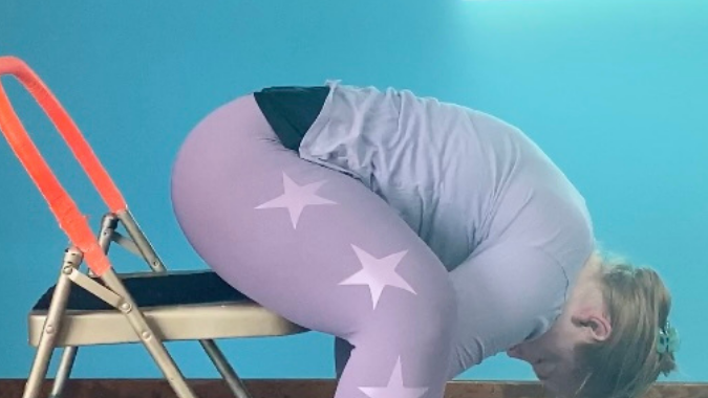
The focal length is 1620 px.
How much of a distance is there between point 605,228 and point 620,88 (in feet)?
1.07

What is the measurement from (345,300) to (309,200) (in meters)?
0.17

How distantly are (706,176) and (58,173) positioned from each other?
149 centimetres

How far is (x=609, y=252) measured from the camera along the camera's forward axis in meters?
2.64

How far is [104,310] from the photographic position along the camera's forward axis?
8.37ft

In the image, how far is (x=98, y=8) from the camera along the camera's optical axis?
369cm

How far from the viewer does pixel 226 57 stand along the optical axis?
12.2 ft

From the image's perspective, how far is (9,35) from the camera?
12.1 ft

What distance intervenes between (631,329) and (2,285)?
1.73 meters

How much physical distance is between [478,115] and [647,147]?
4.21 feet

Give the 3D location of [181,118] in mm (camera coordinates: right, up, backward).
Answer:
(-393, 183, -3715)

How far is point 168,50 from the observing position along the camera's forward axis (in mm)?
3703

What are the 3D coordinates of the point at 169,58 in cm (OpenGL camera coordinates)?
(-42, 32, -370)

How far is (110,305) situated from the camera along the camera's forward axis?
254 centimetres

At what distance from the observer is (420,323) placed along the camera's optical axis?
2296mm

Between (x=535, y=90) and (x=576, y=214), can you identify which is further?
(x=535, y=90)

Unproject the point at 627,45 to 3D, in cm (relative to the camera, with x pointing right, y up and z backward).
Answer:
(63, 35, -374)

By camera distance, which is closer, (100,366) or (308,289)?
(308,289)

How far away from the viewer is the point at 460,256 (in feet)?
8.34

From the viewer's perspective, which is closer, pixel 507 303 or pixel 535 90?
pixel 507 303

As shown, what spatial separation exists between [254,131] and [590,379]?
66cm
